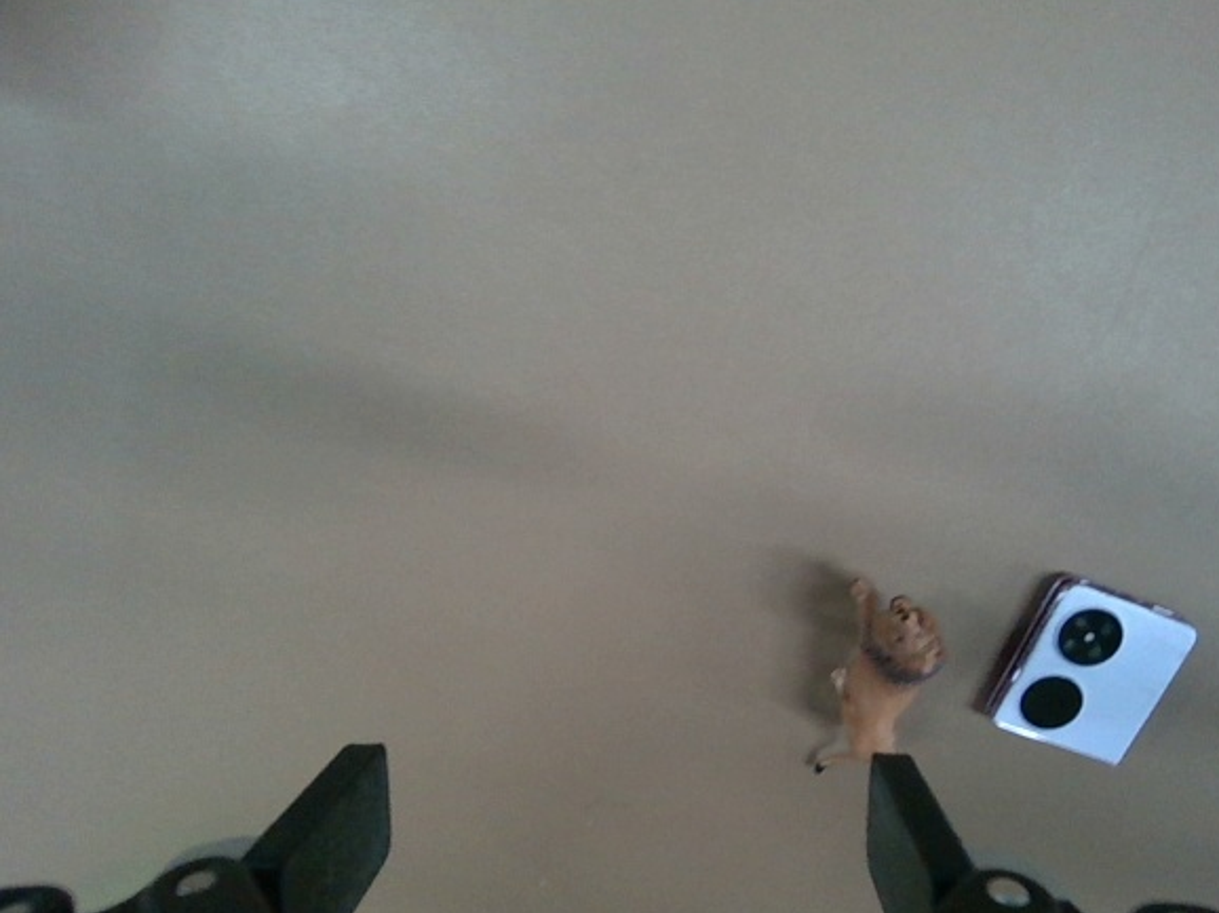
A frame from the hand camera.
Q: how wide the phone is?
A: 7.8 centimetres
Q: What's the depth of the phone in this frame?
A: 40.0 centimetres
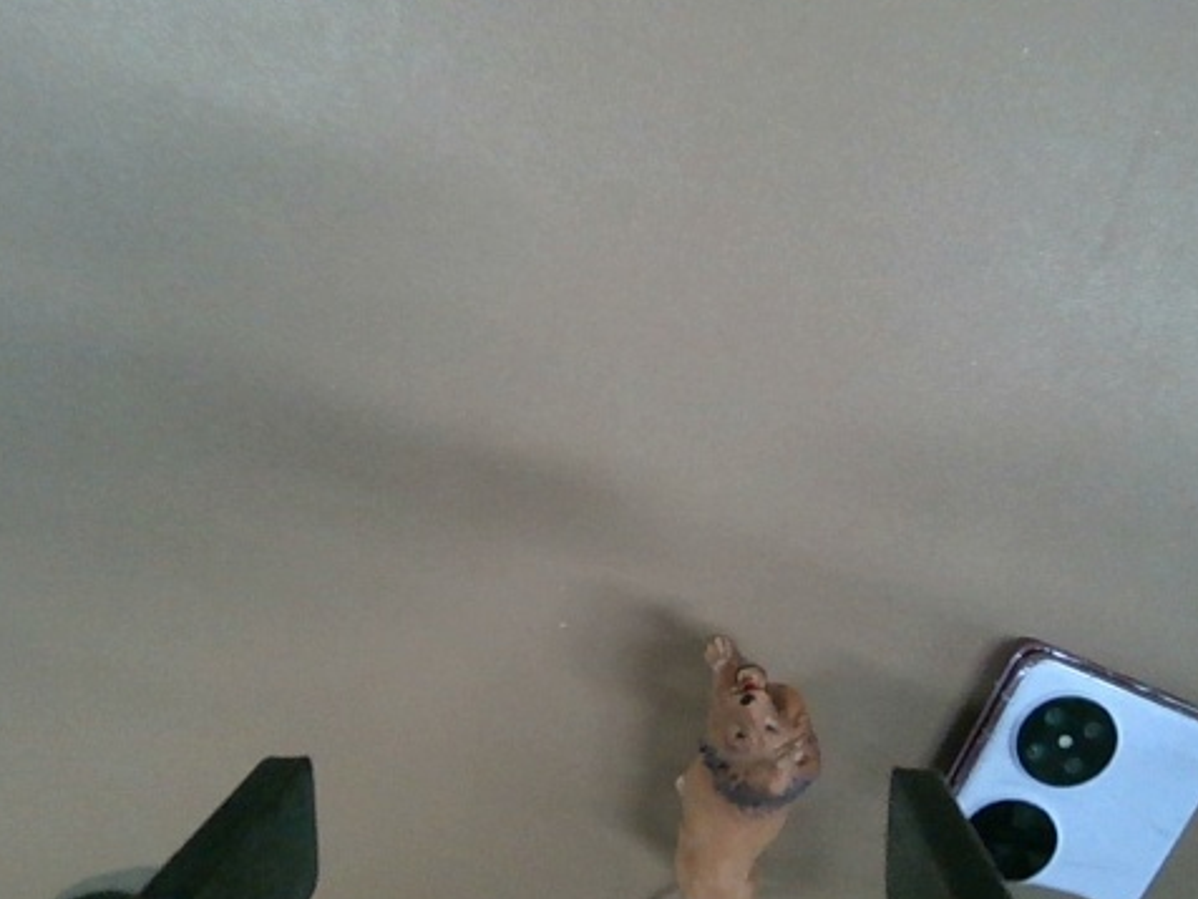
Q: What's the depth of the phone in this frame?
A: 30.8 centimetres
